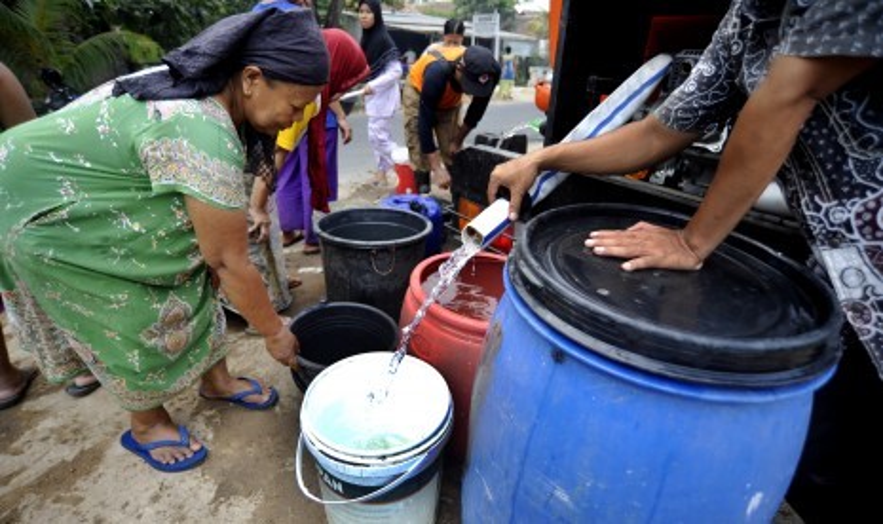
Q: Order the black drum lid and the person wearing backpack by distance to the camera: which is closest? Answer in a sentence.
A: Pretty sure it's the black drum lid.
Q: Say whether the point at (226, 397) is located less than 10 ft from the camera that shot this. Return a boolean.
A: True
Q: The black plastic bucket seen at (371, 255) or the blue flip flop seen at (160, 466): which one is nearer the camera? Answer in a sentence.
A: Pretty sure it's the blue flip flop.
